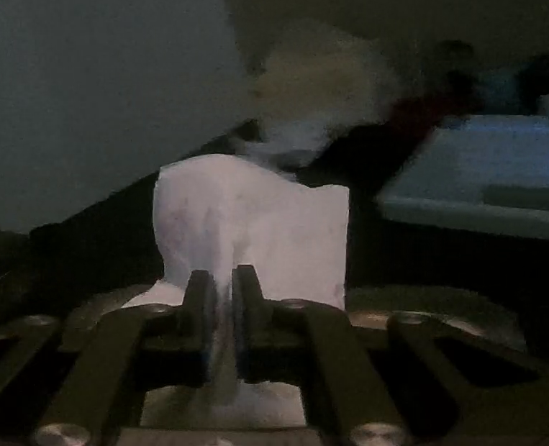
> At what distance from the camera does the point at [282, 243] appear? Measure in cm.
Approximately 13.8cm.
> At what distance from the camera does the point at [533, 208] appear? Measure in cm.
Approximately 34.4cm.
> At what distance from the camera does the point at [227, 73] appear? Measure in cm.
Approximately 98.5cm.
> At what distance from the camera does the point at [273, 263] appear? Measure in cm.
Approximately 13.4cm.
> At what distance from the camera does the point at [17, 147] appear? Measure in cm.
Approximately 127.8cm.
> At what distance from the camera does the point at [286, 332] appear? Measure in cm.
Approximately 9.3cm.
